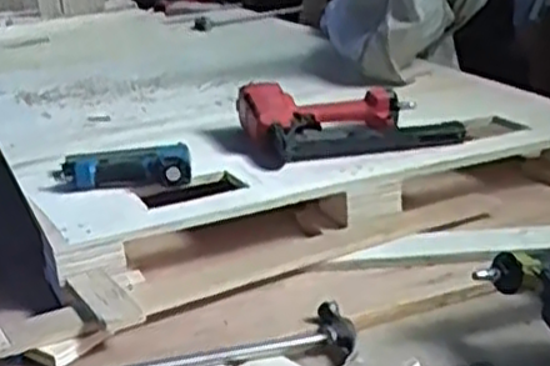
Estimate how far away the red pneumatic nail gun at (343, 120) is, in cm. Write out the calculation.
Edge pixels: (240, 124), (465, 125)
True span ≈ 35.5 cm
Span in the image = √((465 − 240)² + (125 − 124)²) = 225 px
Focal length ≈ 840 px
Distance = focal length × true span / span in the image = 840 × 35.5 / 225 = 132.5 cm
